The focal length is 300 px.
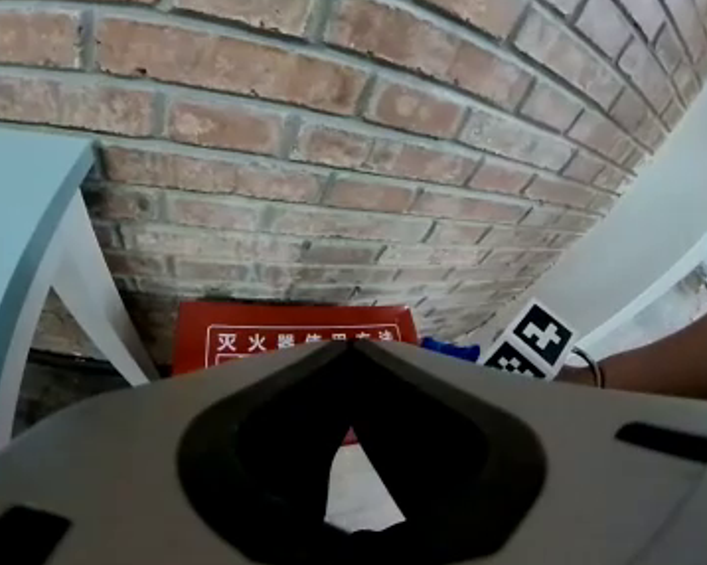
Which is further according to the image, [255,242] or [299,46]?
[255,242]

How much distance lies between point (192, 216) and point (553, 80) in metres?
0.458

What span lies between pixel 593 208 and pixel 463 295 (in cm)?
36.3

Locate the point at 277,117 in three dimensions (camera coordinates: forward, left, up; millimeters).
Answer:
(236, 70, 146)

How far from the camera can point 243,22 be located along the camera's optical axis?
15.8cm

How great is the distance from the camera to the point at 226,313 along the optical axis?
0.399m

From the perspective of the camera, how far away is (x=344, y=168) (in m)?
0.307

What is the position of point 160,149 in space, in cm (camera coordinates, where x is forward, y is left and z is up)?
(23.4, 18.6, 11.7)

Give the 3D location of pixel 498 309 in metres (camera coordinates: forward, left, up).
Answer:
(0.917, -0.455, -0.099)

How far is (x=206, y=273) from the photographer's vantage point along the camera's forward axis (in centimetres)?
42.0

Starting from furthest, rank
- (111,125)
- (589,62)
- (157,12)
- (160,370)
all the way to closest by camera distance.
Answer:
(160,370), (589,62), (111,125), (157,12)

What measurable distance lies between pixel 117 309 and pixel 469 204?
1.763 feet

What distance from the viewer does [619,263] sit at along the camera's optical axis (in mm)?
570

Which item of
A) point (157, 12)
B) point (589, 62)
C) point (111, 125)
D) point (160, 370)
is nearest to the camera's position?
point (157, 12)

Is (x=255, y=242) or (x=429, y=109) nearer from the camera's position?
(x=429, y=109)

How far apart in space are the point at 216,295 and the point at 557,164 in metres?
0.588

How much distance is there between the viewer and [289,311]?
437 millimetres

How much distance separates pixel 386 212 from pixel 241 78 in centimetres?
24.7

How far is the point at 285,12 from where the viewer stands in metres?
0.158

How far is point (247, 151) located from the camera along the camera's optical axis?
26.1cm

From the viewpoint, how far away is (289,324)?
428 mm

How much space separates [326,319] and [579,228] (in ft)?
2.007

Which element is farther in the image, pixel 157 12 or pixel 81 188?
pixel 81 188
